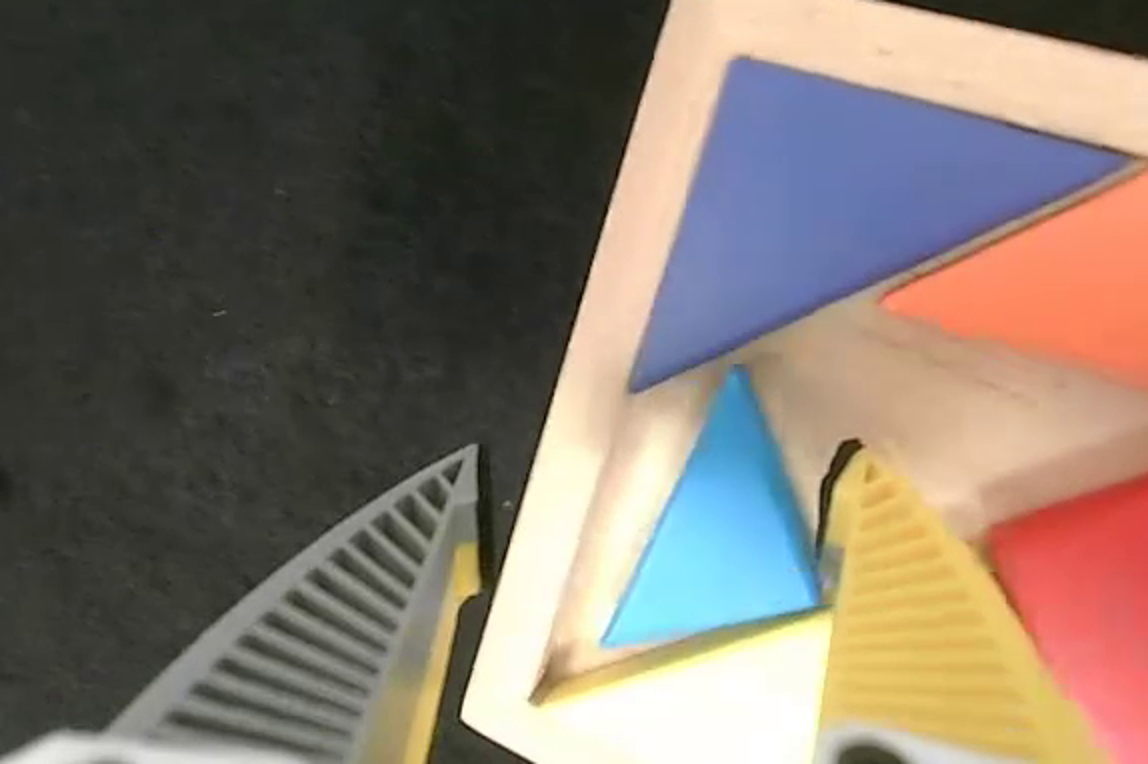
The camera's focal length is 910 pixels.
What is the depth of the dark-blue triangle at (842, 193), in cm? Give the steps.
Real size ~ 3.0 cm
Edges: (784, 67), (881, 278)
Size in pixels = sqrt((881 - 784)**2 + (278 - 67)**2) = 232 px
Depth = focal length * real size / size in pixels = 910 * 3.0 / 232 = 11.8 cm
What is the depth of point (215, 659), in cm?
8.7
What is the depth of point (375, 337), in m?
0.149
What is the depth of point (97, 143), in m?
0.165
